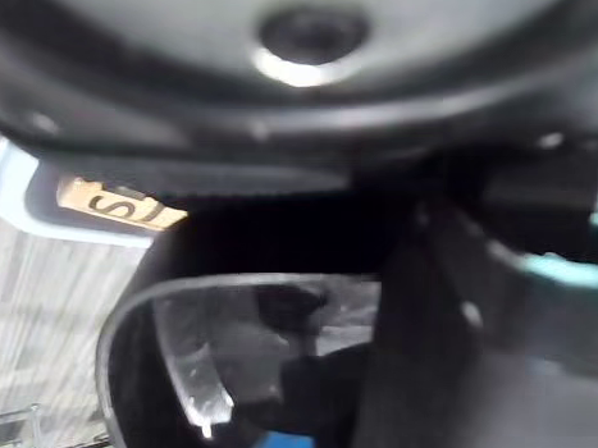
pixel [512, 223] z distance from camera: 1.9 in
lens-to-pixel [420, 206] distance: 2.3 in
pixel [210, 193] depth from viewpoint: 2.6 in
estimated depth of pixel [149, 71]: 1.9 in
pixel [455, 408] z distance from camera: 1.9 in
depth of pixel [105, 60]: 1.9 in
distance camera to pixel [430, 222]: 2.2 in
